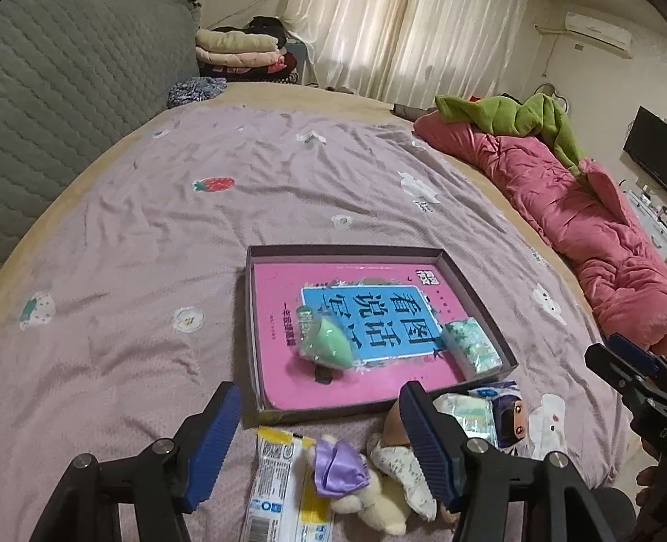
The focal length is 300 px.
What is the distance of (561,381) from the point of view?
0.335 metres

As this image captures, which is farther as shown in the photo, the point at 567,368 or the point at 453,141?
the point at 453,141

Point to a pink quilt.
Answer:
(593, 221)

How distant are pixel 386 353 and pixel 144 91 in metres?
1.102

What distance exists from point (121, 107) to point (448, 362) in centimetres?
101.9

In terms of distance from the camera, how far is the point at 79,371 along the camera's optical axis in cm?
20.5

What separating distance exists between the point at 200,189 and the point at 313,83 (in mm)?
2426

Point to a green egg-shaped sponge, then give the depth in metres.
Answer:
[328, 345], 0.270 metres

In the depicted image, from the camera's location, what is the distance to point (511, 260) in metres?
0.539

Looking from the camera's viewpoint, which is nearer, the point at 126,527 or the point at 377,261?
the point at 126,527

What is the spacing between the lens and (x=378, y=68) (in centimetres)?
225.6

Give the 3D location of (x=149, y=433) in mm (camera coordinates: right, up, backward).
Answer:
(-156, -132, -188)

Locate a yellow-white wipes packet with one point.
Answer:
[284, 498]

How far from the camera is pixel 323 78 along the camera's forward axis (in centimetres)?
230.4

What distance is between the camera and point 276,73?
1.497 metres

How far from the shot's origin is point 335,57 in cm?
216.1

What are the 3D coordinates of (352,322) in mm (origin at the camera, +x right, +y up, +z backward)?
(22, -59, -342)

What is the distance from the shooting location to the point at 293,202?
19.64 inches

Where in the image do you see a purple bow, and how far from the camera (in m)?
(342,469), 0.180 m

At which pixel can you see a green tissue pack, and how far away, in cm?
(471, 345), 30.9 cm

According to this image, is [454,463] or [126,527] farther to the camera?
[126,527]

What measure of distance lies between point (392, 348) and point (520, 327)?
243 millimetres

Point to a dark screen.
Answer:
(666, 167)
